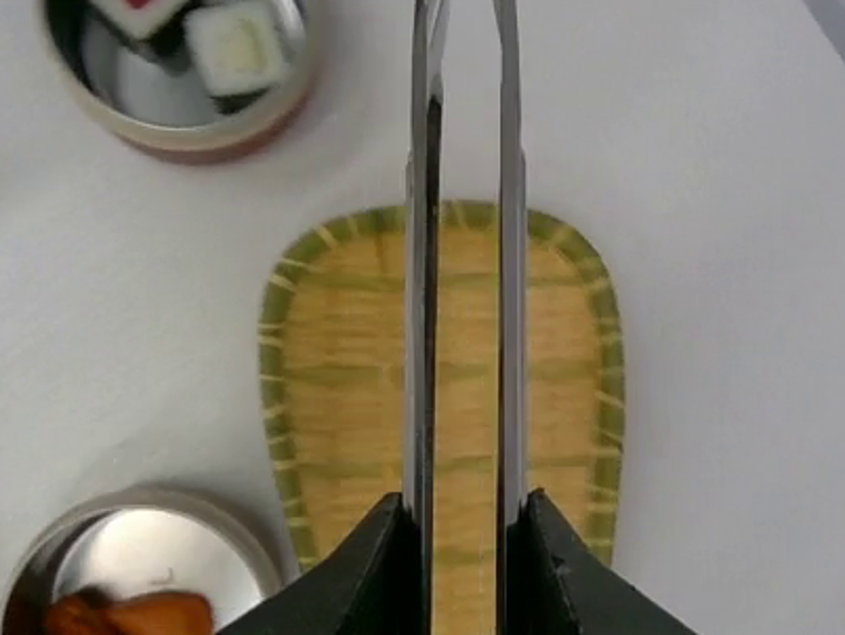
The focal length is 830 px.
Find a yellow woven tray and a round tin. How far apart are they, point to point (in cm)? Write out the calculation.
Yellow woven tray: pixel (331, 322), depth ≈ 38.6 cm
Round tin: pixel (154, 106), depth ≈ 38.2 cm
Difference across the image ≈ 13.0 cm
Depth difference = 38.6 − 38.2 = 0.4 cm
Total distance = √(difference across the image² + depth difference²) = √(13.0² + 0.4²) = 13.0 cm
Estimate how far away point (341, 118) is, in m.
0.403
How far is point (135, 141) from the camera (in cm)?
35.6
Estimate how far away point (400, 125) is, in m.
0.408
